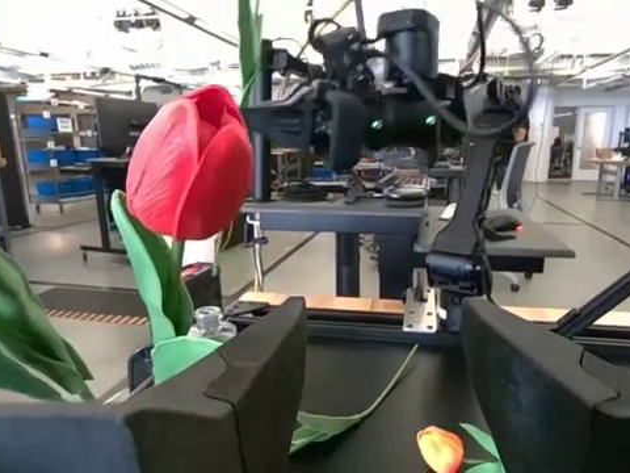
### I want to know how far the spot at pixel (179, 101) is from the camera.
11.3 cm

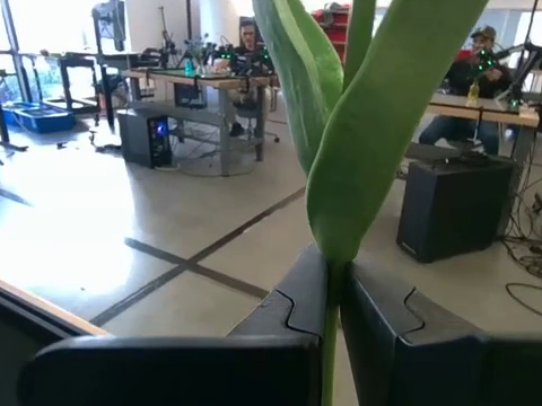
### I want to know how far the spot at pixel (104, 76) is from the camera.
402.7 cm

